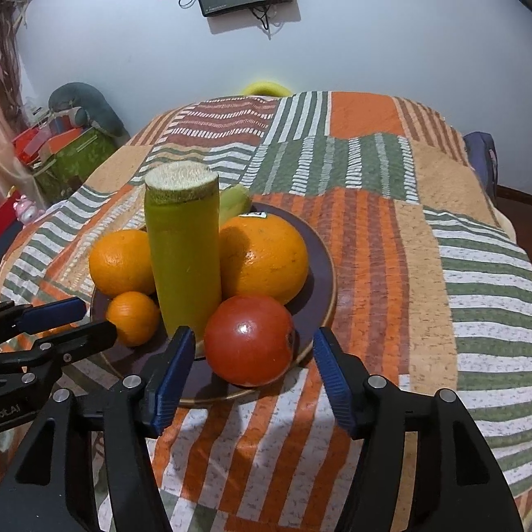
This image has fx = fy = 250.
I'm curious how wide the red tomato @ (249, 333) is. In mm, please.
46 millimeters.

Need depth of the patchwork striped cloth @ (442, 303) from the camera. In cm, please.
14.4 centimeters.

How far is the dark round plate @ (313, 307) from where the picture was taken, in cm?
15.9 centimeters.

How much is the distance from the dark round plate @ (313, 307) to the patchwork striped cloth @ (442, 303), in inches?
3.9 inches.

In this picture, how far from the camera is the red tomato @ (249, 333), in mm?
116 millimeters.

